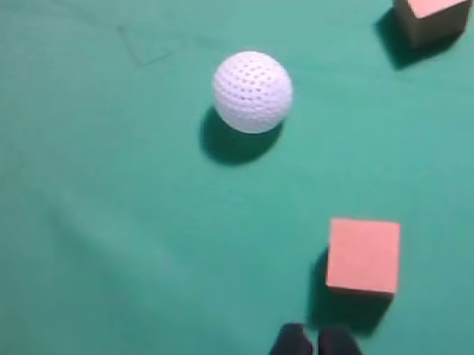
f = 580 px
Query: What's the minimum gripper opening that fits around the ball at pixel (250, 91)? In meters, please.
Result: 0.040 m.
